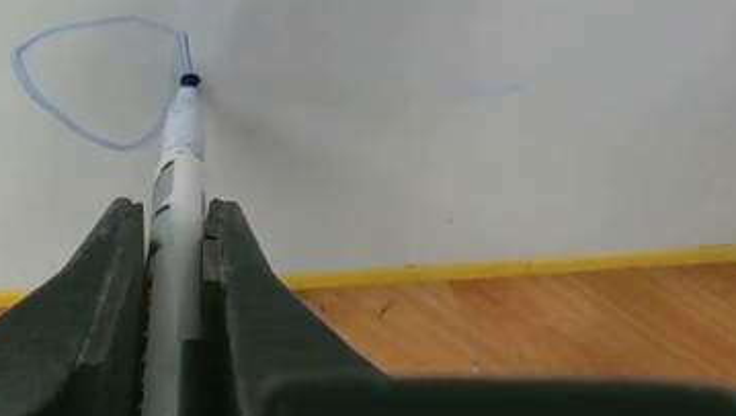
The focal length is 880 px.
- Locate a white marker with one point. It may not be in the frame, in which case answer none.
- x=179, y=154
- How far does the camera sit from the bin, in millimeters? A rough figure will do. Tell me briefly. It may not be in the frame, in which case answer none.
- none
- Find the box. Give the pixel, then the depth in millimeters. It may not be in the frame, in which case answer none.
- none
